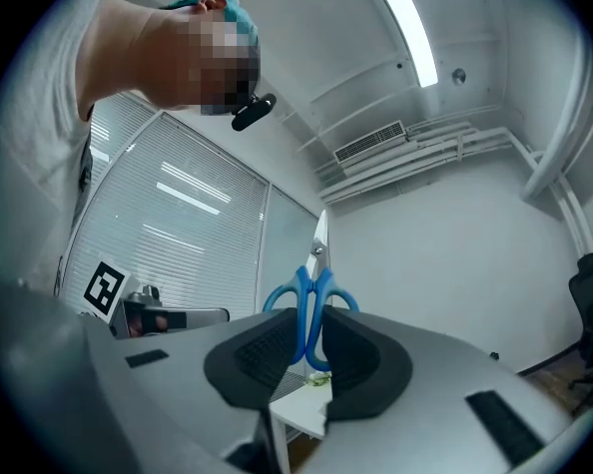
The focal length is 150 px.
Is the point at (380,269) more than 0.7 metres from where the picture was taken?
Yes.
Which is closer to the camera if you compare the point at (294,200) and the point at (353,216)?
The point at (294,200).
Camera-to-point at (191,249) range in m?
0.80 metres.
